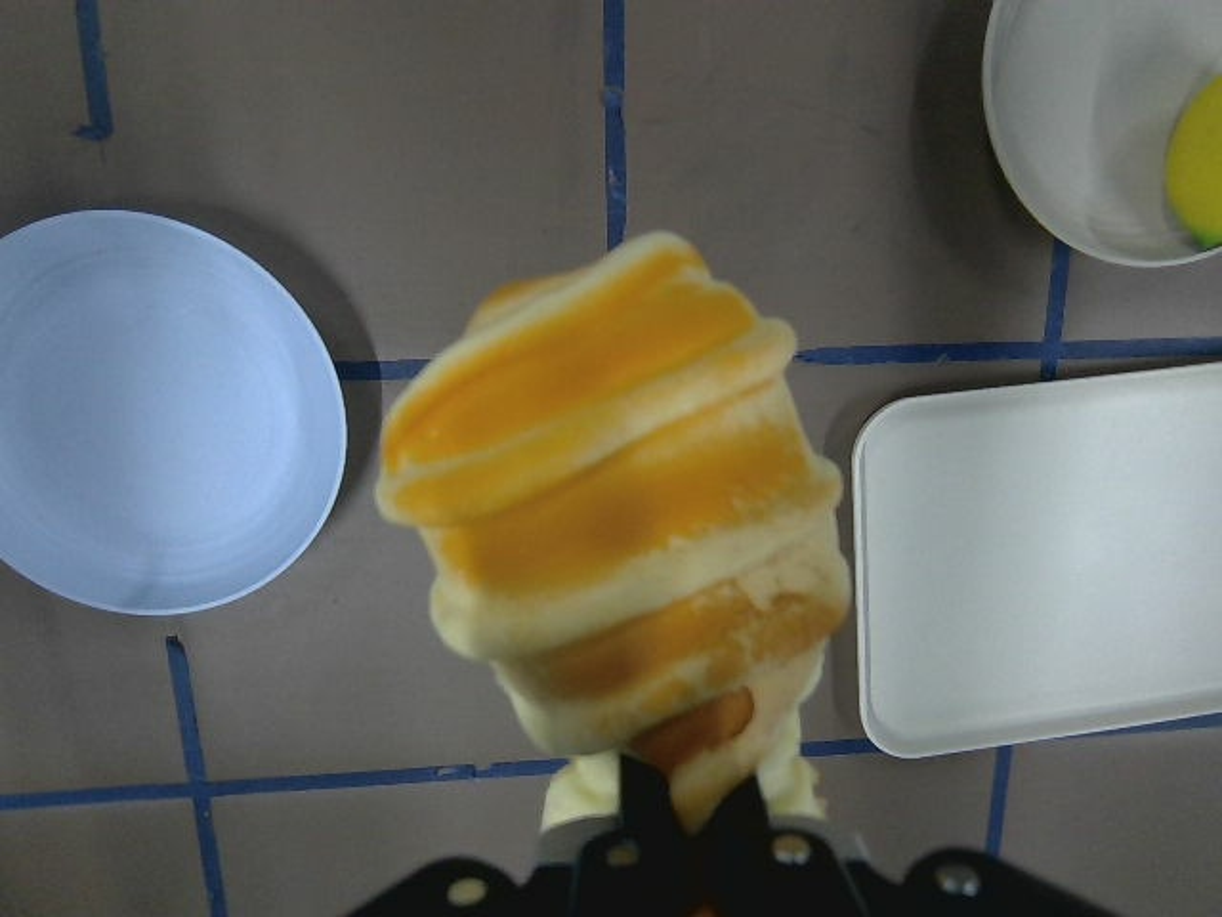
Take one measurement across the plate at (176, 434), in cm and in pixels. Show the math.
Physical size ≈ 19.8 cm
Edge pixels: (172, 220), (172, 612)
Apparent size = 612 - 220 = 392 px
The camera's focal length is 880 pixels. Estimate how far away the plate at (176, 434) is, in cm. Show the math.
Distance = focal length × physical size / apparent size = 880 × 19.8 / 392 = 44.4 cm
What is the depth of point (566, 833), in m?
0.128
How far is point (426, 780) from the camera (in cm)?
51.9
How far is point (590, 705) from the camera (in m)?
0.130
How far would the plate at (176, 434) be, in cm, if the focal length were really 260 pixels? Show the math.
Distance = focal length × physical size / apparent size = 260 × 19.8 / 392 = 13.1 cm
